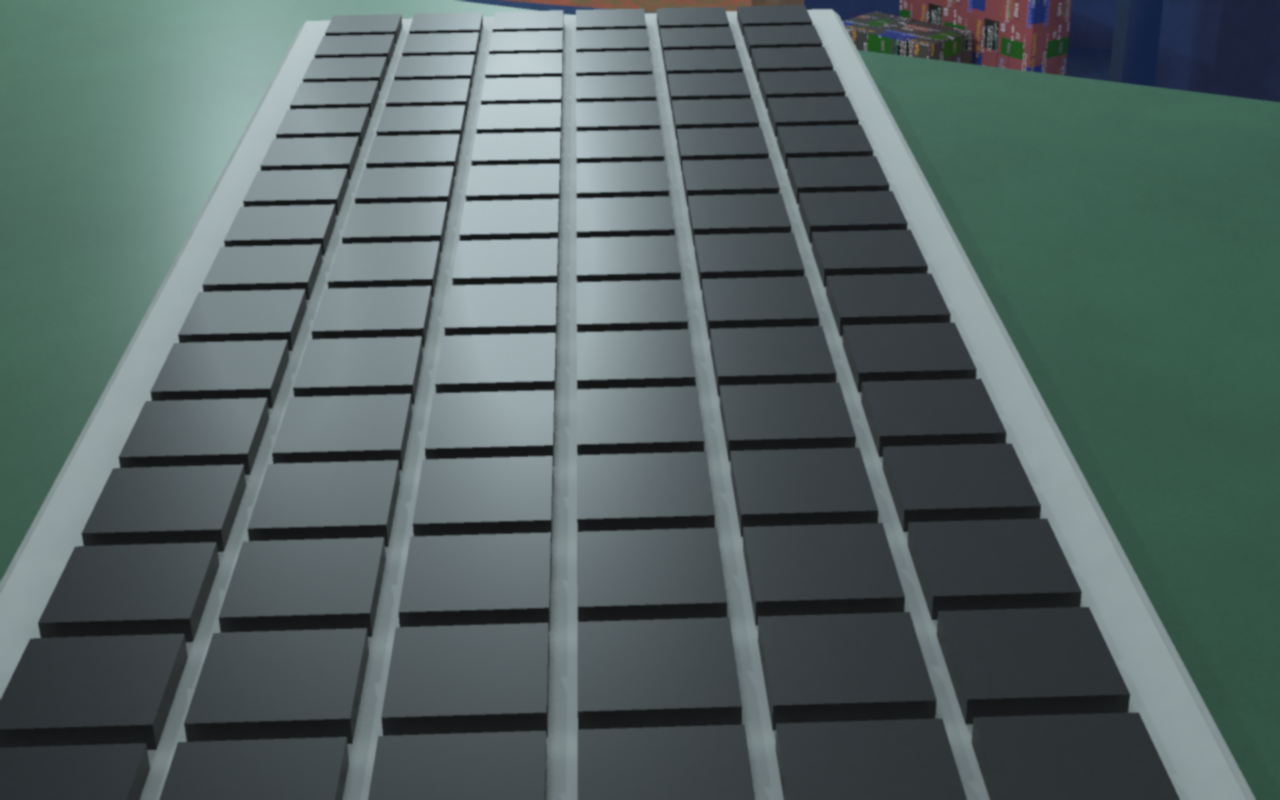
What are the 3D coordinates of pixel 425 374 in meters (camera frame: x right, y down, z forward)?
(-0.030, -0.004, 0.256)

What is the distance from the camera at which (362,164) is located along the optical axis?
0.340 m

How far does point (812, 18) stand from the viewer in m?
0.434

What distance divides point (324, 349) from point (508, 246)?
0.046m

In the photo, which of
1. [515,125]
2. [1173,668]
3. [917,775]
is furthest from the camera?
[515,125]

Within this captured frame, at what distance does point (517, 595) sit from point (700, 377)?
0.065m

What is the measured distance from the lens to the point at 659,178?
32.1 cm

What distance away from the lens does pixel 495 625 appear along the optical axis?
19.2 centimetres

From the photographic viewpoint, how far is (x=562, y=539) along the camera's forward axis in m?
0.214

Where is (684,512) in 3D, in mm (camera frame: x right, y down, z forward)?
(5, 13, 213)

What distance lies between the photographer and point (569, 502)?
22.2 cm

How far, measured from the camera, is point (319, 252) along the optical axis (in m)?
0.292

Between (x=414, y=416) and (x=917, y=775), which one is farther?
(x=414, y=416)

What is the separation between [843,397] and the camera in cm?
24.0

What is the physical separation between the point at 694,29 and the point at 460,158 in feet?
0.307

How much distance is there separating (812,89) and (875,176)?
55 millimetres

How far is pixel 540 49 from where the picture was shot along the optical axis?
1.314 ft

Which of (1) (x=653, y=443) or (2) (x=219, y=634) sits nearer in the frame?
(2) (x=219, y=634)

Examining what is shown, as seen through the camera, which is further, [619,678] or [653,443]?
[653,443]

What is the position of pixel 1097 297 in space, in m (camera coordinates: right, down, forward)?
(0.078, -0.018, 0.314)

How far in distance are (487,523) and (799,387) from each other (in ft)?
0.172

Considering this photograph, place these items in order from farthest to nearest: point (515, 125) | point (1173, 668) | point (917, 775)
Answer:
point (515, 125) → point (1173, 668) → point (917, 775)

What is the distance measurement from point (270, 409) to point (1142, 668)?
120mm
